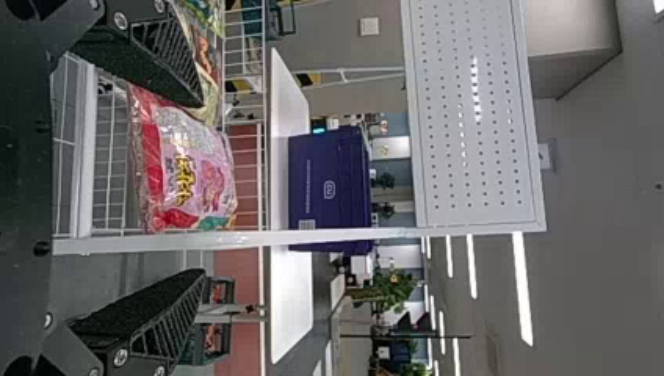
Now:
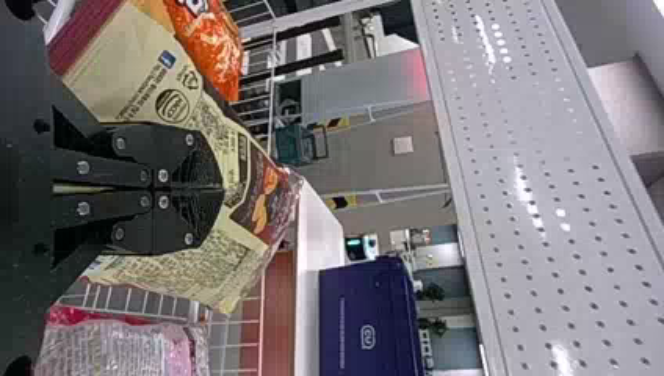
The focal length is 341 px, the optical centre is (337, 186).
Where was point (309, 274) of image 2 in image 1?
[280, 140]
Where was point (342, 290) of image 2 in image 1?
[308, 153]
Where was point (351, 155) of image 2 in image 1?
[318, 34]
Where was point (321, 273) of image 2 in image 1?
[290, 139]
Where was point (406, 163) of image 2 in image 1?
[371, 45]
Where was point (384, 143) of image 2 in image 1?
[351, 22]
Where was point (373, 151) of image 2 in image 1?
[340, 30]
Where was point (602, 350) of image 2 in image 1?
[477, 147]
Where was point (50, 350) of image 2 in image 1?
[158, 115]
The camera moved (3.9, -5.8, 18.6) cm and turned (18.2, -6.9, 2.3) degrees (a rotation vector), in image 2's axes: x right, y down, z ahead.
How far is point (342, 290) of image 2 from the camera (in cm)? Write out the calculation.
Same point in image 1: (308, 153)
Lens distortion: small
Without the rotation = (308, 153) rotated by (-18.2, 6.9, -2.3) degrees = (350, 263)
Disparity in y = 263 - 290 = -27 px
Pixels from centre = 263 - 186 = 77 px
Depth = (focal length * move down - pixels from centre * move ahead) / disparity = (341 * (-5.8) - 77 * 18.6) / (-27) = (-1977.8 - 1432.2) / (-27) = -3410 / (-27) = 126.3 cm
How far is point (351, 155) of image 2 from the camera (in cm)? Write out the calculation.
Same point in image 1: (318, 34)
Lens distortion: small
Without the rotation = (318, 34) rotated by (-18.2, 6.9, -2.3) degrees = (356, 151)
Disparity in x = 356 - 351 = 5 px, too small to triangulate
Estimated depth ~ 244.5 cm
